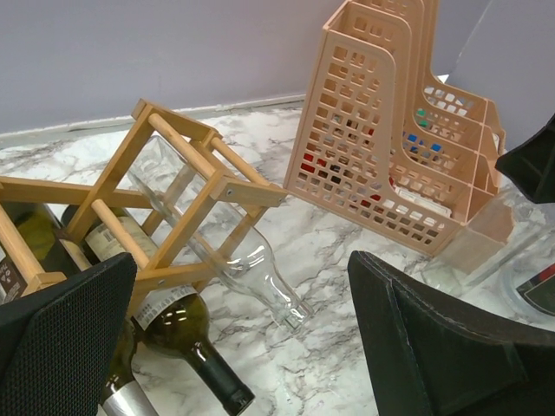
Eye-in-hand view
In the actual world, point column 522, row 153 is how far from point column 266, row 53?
~47.4cm
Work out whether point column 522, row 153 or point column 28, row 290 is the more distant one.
point column 522, row 153
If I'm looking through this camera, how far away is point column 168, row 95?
~67.6cm
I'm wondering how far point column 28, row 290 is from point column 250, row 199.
~19.3cm
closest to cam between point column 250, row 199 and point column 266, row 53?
point column 250, row 199
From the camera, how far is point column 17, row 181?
~29.9cm
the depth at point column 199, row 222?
~32.7cm
